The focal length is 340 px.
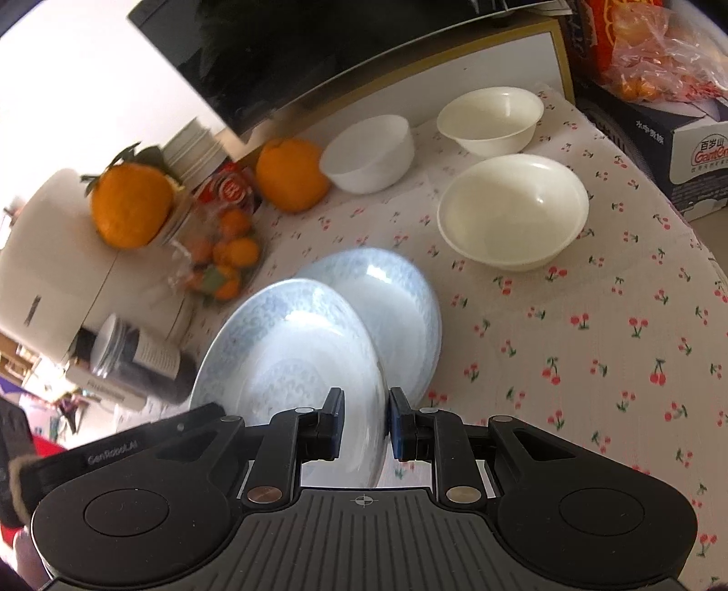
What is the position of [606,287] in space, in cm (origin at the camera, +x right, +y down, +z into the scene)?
(16.4, -1.8, 18.9)

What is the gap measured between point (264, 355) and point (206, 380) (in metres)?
0.043

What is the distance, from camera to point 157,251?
0.327 meters

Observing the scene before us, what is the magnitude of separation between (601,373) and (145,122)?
1.801 ft

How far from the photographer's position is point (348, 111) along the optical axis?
38.2 cm

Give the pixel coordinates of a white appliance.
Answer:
[54,254]

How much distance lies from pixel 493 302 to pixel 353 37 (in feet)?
1.000

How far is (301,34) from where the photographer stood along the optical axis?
0.261m

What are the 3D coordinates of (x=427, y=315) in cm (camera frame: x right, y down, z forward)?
(4.0, 0.1, 22.0)

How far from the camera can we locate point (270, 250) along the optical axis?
1.274 feet

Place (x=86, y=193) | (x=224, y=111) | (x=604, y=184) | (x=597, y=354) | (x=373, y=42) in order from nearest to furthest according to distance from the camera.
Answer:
(x=597, y=354) < (x=604, y=184) < (x=86, y=193) < (x=373, y=42) < (x=224, y=111)

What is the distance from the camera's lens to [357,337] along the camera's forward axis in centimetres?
15.9

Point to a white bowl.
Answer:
(368, 151)

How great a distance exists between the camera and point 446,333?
0.236m

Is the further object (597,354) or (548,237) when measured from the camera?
(548,237)

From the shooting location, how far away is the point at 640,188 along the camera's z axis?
0.653ft

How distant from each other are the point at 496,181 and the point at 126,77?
0.440m

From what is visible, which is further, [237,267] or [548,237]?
[237,267]

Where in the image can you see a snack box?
(682, 135)

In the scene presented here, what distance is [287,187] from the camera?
1.178ft
